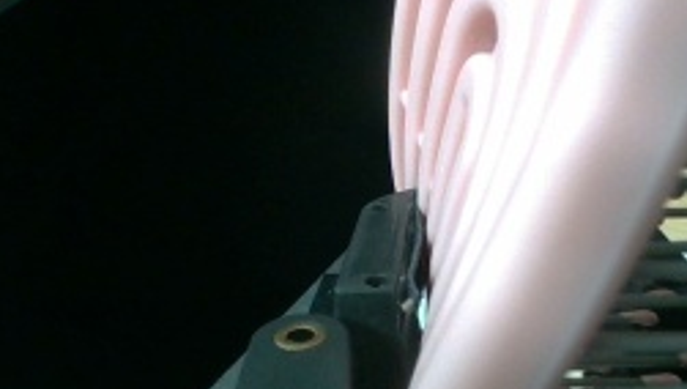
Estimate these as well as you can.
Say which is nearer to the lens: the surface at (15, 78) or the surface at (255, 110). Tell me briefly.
Should be the surface at (15, 78).
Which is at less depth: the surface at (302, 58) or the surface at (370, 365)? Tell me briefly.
Going with the surface at (370, 365).
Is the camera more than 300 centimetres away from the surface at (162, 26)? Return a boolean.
false
